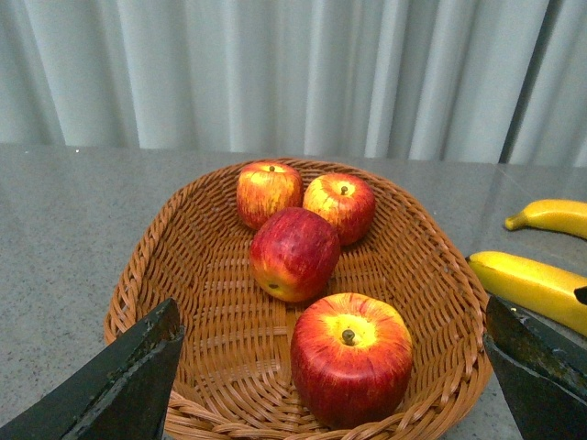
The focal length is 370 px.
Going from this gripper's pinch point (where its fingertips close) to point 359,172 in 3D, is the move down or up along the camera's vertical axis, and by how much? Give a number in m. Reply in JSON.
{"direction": "up", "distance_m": 0.080}

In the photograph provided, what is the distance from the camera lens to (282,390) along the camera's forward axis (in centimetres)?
23.0

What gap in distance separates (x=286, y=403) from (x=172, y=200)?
0.207 m

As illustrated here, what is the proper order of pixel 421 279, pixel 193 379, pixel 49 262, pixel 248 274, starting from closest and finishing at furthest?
pixel 193 379 < pixel 421 279 < pixel 248 274 < pixel 49 262

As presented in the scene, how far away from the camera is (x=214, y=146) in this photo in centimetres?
68.3

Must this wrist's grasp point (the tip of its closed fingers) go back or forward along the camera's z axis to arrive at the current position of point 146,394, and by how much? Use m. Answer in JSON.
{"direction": "back", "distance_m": 0.022}

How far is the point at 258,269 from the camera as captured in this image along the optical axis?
0.275 m

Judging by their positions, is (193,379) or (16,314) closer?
(193,379)

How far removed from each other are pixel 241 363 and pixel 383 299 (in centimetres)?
13.3

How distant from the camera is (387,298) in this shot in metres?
0.312

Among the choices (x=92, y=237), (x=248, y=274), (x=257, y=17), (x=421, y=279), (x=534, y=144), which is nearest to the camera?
(x=421, y=279)

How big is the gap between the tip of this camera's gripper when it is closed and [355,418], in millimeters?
110

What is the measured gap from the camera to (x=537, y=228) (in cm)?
44.7

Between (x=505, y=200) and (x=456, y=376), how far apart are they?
0.419m

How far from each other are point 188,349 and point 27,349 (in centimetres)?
12.4

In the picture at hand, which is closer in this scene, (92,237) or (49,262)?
(49,262)

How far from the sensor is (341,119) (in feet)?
2.138

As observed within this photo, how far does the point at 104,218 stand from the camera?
0.438 meters

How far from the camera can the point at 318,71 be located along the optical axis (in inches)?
22.95

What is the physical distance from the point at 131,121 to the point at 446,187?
55.8cm

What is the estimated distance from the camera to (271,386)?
0.234m

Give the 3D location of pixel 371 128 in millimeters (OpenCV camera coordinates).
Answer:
(137, -169, 638)

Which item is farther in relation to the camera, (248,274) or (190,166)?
(190,166)

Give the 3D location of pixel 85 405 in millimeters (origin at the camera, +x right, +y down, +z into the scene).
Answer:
(-36, 31, 63)

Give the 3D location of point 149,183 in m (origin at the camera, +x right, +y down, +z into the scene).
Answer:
(-0.207, -0.060, 0.528)

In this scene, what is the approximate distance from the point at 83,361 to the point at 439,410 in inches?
9.32

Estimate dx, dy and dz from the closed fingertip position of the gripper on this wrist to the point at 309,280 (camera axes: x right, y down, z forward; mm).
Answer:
(3, 19, 165)
